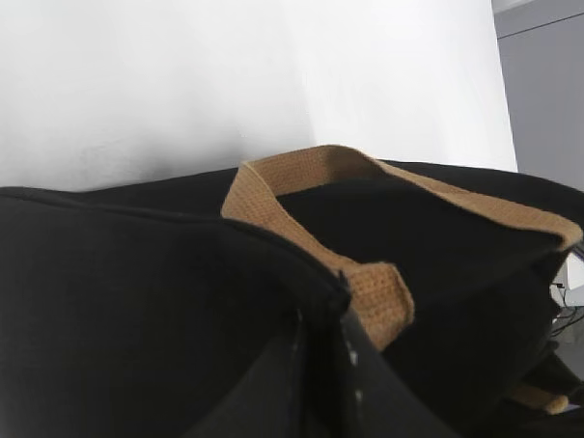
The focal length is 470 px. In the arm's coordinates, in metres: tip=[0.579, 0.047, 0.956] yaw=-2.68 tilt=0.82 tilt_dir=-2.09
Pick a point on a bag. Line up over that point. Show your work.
Bag: at (172, 332)
Where the gripper would land: (92, 291)
Gap right in the picture ≈ -0.018 m, after correcting for the viewing angle (in raw pixels, the point is right of the landing spot)
Gap up in the picture ≈ -0.001 m
Picture right, in the arm's axes = (cos(yaw), sin(yaw)) = (cos(-2.68), sin(-2.68)) = (-0.895, -0.445)
Picture up, in the arm's axes = (-sin(yaw), cos(yaw)) = (0.445, -0.895)
Move = gap right × picture right + gap up × picture up = -0.018 × (-0.895, -0.445) + (-0.001) × (0.445, -0.895) = (0.016, 0.009) m
Goal = tip + move = (0.579, 0.047) + (0.016, 0.009) = (0.595, 0.056) m
Distance to move = √(0.016² + 0.009²) = 0.018 m
Lined up before moving (within 0.02 m)? 0.018 < 0.02, so yes
